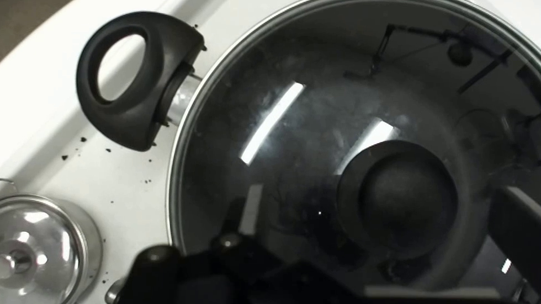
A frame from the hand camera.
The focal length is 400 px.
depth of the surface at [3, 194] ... 33.6 centimetres
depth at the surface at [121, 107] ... 25.0 centimetres
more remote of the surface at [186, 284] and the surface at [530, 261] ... the surface at [530, 261]
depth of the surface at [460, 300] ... 9.2 centimetres
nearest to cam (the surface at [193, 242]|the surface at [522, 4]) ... the surface at [193, 242]
